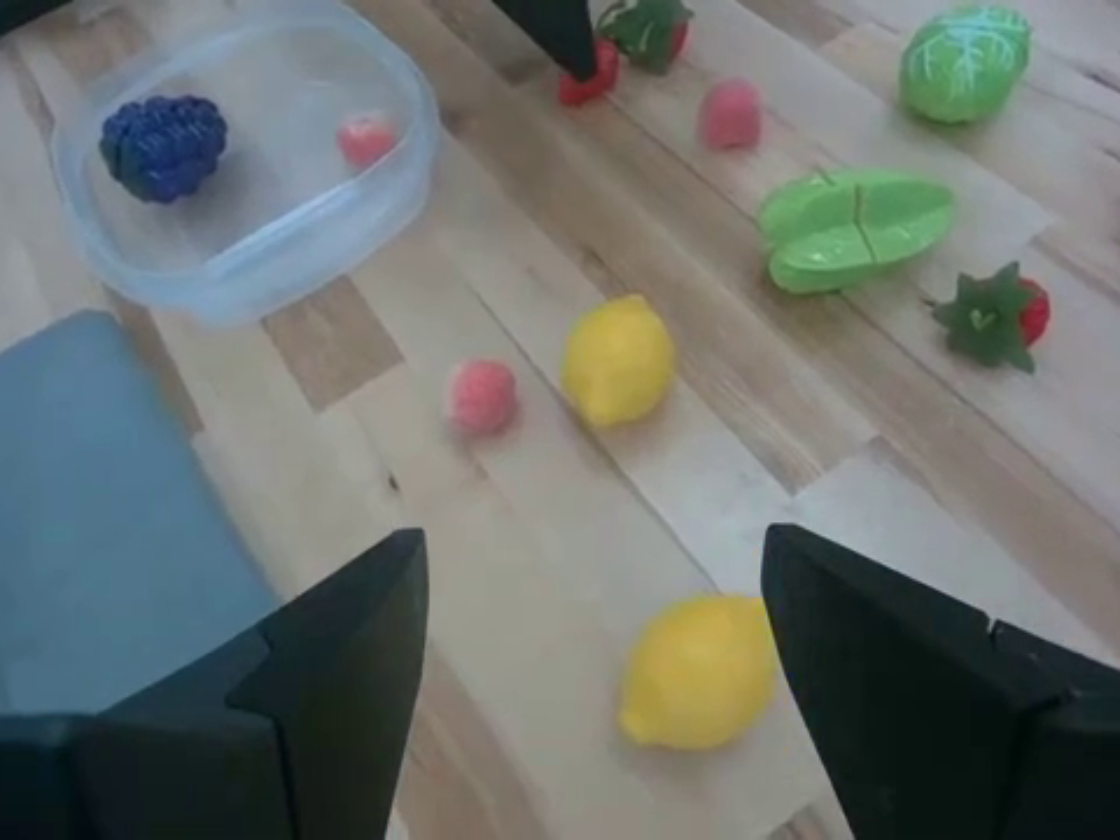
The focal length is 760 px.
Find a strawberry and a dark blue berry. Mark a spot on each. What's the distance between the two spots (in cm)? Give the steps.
Strawberry: at (997, 316), depth ~ 27.5 cm
Dark blue berry: at (162, 143), depth ~ 36.3 cm
Offset in the image plane ~ 35.9 cm
Depth offset = 36.3 - 27.5 = 8.8 cm
Distance = sqrt(offset in the image plane**2 + depth offset**2) = sqrt(35.9**2 + 8.8**2) = 37.0 cm
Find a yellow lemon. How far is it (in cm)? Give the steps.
Position in the image: (701, 673)
Edges: (697, 598), (697, 747)
Size in pixels = 747 - 598 = 149 px
Actual size ~ 4.4 cm
Depth = focal length * actual size / size in pixels = 760 * 4.4 / 149 = 22.4 cm
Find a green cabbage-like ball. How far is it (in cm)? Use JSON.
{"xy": [967, 57], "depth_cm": 32.1}
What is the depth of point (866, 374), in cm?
30.1
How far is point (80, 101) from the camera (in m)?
0.46
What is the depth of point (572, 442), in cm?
30.5
